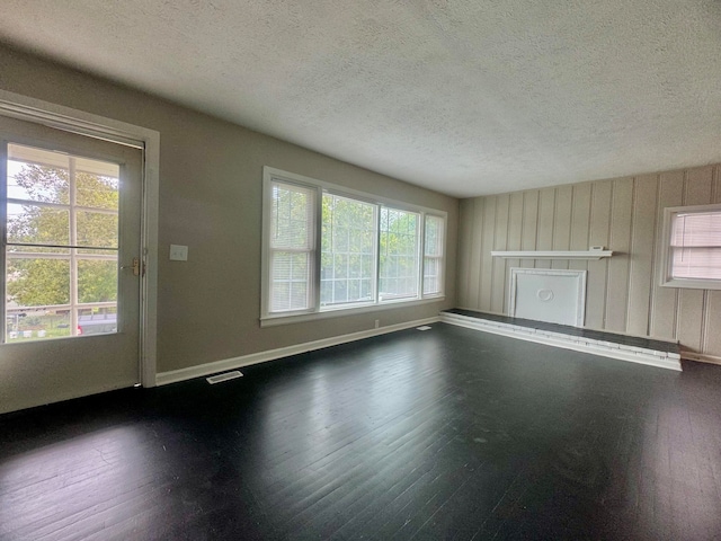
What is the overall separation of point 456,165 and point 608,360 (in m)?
3.18

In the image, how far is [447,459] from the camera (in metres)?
1.74

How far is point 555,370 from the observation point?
129 inches

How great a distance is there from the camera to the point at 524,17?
155cm

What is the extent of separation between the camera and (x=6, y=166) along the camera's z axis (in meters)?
2.01

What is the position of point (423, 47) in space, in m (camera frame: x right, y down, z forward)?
(0.39, -1.38, 1.80)

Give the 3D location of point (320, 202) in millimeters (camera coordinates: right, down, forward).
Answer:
(-509, -868, 3717)

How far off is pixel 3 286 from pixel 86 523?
180 centimetres

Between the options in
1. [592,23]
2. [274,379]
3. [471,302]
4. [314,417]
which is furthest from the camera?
[471,302]

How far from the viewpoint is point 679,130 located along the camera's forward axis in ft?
9.02

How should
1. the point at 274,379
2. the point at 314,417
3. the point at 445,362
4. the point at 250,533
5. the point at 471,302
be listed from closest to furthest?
the point at 250,533 → the point at 314,417 → the point at 274,379 → the point at 445,362 → the point at 471,302

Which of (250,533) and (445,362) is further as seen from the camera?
(445,362)

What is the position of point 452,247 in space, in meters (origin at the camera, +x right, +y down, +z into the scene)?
(1.92, -0.48, 6.09)

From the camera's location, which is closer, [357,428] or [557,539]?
[557,539]

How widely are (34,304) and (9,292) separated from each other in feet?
0.50

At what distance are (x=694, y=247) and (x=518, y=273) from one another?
2143 mm

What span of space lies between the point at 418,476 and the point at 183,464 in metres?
1.31

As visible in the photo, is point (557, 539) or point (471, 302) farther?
point (471, 302)

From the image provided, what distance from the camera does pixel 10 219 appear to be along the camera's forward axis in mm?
2041

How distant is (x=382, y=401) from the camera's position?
2.44 metres

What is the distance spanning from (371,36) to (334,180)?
2.21 metres

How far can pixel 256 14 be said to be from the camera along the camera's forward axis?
1.58m

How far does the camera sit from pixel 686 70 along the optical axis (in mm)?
1898
